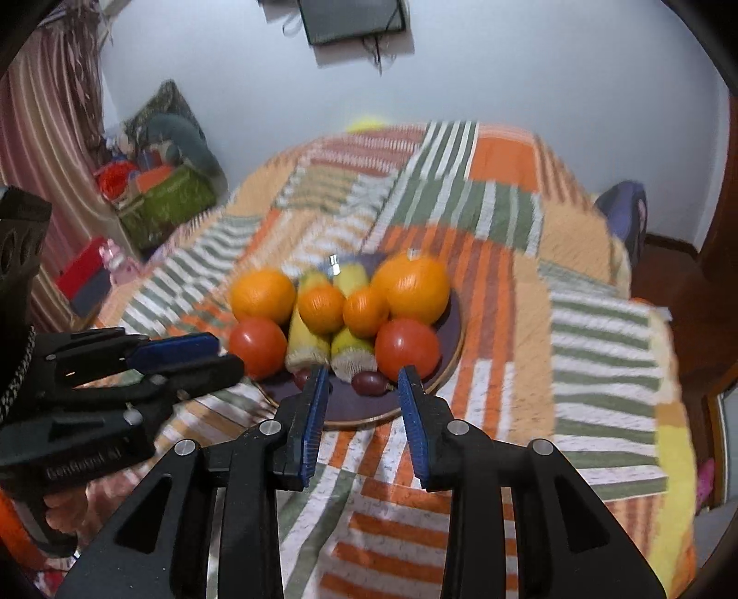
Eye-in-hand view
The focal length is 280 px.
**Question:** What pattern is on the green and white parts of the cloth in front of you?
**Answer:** Stripes

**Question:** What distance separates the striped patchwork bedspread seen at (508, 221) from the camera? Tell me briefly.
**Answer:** It's 0.313 meters away.

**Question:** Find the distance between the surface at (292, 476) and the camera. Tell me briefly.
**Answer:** Roughly 0.063 meters.

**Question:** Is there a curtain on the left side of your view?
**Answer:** Yes, a curtain hangs on the left side.

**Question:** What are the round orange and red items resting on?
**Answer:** They are resting on a dark round plate.

